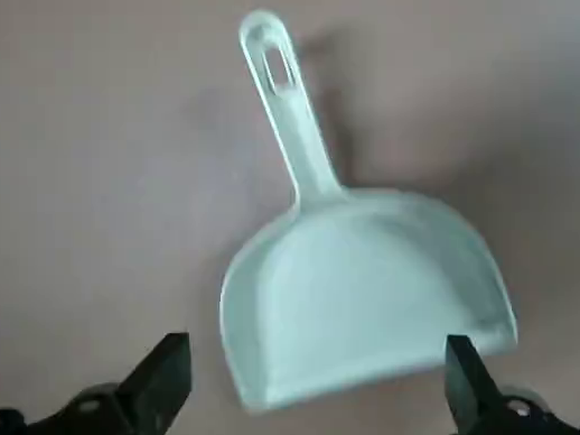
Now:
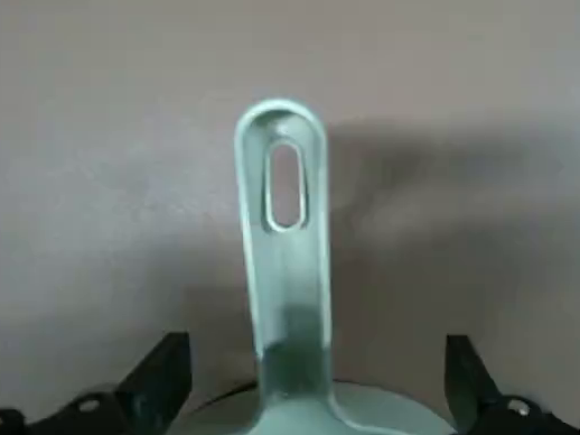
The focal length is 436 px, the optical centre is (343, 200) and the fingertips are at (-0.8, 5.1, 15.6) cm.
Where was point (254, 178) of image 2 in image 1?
[261, 71]
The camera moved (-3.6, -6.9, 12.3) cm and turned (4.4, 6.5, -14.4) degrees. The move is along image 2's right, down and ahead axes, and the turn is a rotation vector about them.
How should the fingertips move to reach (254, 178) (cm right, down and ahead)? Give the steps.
Match in image 1: (261, 71)
Lens distortion: small
With the camera's turn undone = (261, 71) rotated by (-4.4, -6.5, 14.4) degrees = (242, 81)
Parallax in y = 81 - 178 = -97 px
Pixels from centre = 81 - 200 = -119 px
Depth = (focal length · move down - pixels from centre · move ahead) / parallax = (436 · (-6.9) - (-119) · 12.3) / (-97) = (-3008.4 - (-1463.7)) / (-97) = -1544.7 / (-97) = 15.9 cm
Right of the camera = (x - centre x) · depth / focal length = (254 - 343) · 15.9 / 436 = -3.2 cm
Down from the camera = (y - centre y) · depth / focal length = (178 - 200) · 15.9 / 436 = -0.8 cm
From the fingertips = (right, down, depth) - fingertips = (-3.2, -0.8, 15.9) - (-0.8, 5.1, 15.6) = (-2.4, -5.9, 0.3) cm
Would closing now pinch that exact spot? no
